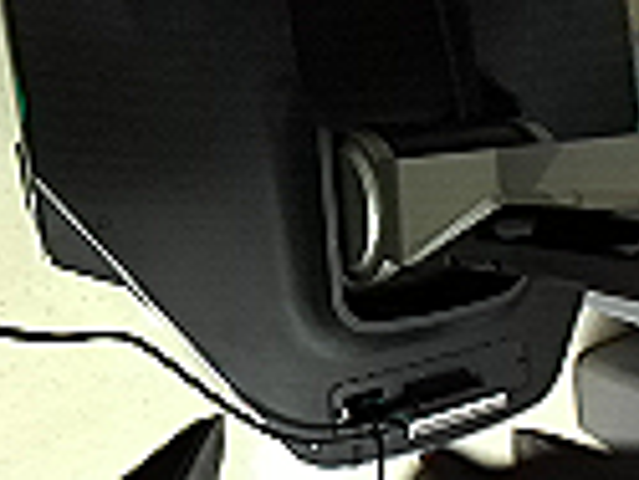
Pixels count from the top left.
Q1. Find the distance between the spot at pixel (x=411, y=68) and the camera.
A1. About 19.2 in.

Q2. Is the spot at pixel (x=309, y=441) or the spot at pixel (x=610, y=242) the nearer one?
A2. The spot at pixel (x=610, y=242).

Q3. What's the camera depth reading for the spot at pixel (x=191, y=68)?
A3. About 15.0 in.

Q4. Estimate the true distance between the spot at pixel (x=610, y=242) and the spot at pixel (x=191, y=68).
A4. About 12.6 in.

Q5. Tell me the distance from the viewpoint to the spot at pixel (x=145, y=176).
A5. About 14.6 in.

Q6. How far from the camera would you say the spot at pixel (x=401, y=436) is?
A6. About 17.7 in.

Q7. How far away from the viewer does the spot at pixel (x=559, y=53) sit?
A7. About 20.5 in.

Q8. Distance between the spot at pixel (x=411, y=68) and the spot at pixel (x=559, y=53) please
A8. About 6.7 in.

